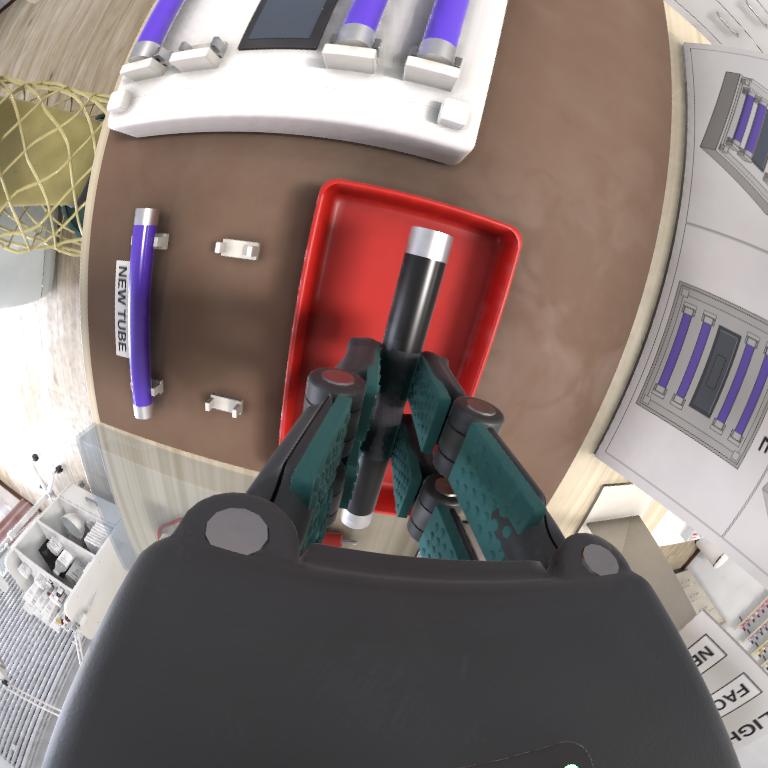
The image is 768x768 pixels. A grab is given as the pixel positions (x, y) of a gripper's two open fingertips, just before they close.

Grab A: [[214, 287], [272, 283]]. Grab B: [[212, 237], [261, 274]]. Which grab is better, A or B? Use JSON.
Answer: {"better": "B", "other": "misses"}

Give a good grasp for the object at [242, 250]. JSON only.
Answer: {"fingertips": [[212, 248], [270, 241]]}

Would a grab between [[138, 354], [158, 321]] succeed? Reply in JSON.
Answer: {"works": false, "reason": "too_narrow"}

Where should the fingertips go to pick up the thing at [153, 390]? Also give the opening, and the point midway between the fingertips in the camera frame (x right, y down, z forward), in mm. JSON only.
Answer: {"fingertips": [[119, 326], [180, 314]], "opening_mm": 58, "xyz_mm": [-155, -41, 175]}

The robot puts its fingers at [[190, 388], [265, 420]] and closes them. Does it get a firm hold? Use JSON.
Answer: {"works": true}

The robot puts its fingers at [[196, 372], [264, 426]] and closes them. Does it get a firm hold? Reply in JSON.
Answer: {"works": true}

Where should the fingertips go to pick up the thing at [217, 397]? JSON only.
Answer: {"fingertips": [[213, 421], [242, 382]]}

